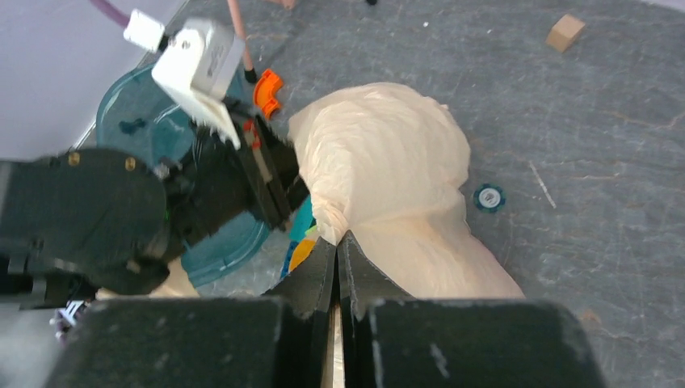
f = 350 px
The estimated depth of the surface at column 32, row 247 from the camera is 0.140 m.
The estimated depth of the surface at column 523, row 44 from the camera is 0.515 m.
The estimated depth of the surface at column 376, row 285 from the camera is 0.085 m.
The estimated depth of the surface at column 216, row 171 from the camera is 0.239 m.
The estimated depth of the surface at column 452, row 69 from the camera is 0.530 m.
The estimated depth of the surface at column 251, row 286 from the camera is 0.510 m.
